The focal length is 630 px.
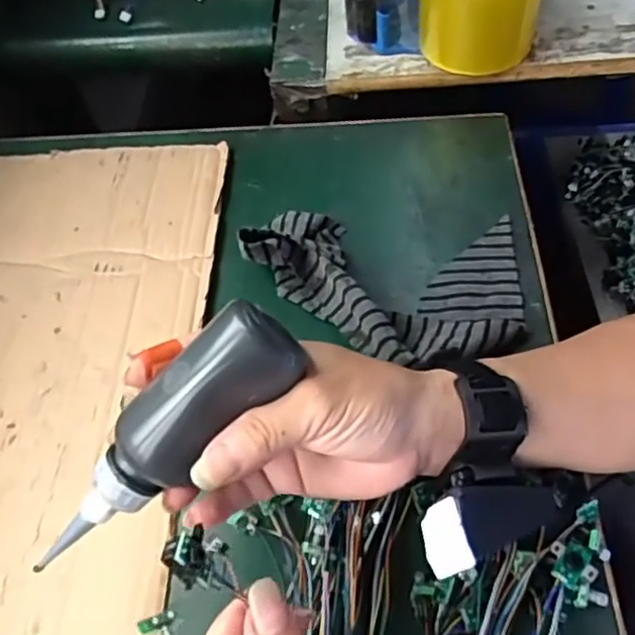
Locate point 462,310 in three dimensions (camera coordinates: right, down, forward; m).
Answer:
(0.103, -0.006, 0.442)

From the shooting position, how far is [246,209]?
1.707 ft

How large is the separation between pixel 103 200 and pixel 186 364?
301 mm

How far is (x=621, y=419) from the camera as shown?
33.6 centimetres

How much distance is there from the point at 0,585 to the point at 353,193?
356 mm

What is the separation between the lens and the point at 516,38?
1.757ft

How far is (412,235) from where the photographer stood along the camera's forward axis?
48.6 cm

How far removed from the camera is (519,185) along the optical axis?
0.499 meters

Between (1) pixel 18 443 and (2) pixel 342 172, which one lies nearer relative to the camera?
(1) pixel 18 443

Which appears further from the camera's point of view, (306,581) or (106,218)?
(106,218)

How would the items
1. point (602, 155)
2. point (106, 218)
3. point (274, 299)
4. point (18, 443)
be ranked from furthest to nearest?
point (602, 155), point (106, 218), point (274, 299), point (18, 443)

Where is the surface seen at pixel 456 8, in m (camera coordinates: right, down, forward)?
(0.115, -0.254, 0.499)

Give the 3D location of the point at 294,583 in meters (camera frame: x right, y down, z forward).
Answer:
(-0.012, 0.144, 0.358)

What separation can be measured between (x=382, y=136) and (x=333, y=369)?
0.317 m

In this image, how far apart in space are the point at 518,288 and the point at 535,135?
0.447 meters

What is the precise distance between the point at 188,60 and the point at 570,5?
390mm

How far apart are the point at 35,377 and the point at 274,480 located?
21.5cm

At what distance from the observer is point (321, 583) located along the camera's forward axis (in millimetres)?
352

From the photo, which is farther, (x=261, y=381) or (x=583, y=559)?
(x=583, y=559)

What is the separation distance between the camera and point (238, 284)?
1.574 feet

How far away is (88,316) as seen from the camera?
0.468m

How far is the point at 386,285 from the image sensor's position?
46.1 cm

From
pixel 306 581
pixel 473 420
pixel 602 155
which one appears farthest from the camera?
pixel 602 155
